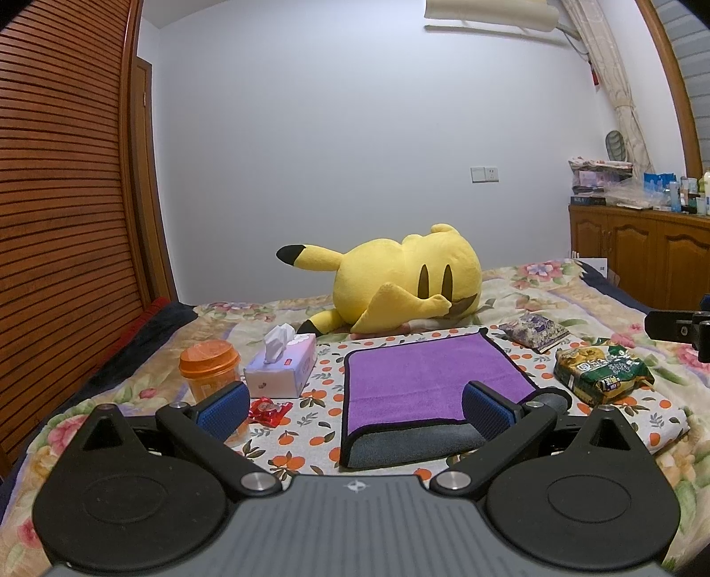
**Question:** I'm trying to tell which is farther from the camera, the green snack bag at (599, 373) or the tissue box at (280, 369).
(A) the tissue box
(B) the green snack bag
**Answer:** A

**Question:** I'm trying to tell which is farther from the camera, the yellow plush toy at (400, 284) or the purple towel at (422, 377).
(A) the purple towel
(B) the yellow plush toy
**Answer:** B

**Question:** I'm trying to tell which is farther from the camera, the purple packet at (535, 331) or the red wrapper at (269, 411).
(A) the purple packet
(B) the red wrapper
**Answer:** A

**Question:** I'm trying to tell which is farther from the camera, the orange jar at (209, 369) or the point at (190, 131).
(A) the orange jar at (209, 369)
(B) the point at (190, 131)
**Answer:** B

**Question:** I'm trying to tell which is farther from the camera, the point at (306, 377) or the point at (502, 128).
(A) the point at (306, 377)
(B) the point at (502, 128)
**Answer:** B

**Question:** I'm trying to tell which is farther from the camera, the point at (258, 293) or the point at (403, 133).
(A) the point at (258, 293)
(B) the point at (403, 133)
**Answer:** A

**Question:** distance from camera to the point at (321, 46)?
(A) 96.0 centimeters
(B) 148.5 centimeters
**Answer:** B

